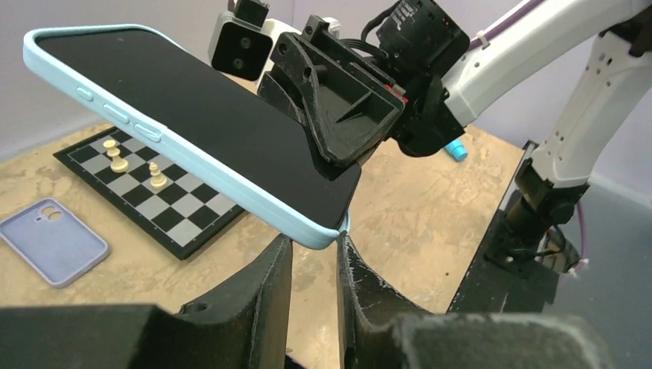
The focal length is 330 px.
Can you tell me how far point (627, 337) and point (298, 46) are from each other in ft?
1.929

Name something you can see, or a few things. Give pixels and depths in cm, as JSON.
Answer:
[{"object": "lilac case", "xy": [51, 238], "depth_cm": 45.6}]

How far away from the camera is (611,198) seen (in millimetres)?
668

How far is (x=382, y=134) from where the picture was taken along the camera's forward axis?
21.4 centimetres

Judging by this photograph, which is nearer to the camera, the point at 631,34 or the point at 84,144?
the point at 631,34

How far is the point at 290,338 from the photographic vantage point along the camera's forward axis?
1.350ft

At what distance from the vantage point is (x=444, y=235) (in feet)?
1.828

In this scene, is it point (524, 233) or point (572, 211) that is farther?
point (524, 233)

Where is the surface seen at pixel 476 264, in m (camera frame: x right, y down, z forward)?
(0.230, 0.121, 0.521)

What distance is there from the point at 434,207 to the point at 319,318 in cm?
29.3

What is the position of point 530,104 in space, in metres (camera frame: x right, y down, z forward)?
(0.438, -0.183, 0.721)

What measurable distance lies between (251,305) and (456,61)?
299mm

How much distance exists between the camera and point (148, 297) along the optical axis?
1.387ft

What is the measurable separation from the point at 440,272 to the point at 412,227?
0.088 m

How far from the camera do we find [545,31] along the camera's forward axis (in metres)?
0.291

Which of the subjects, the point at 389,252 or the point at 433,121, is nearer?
the point at 433,121

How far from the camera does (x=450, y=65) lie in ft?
0.993

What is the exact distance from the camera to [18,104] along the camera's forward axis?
547mm
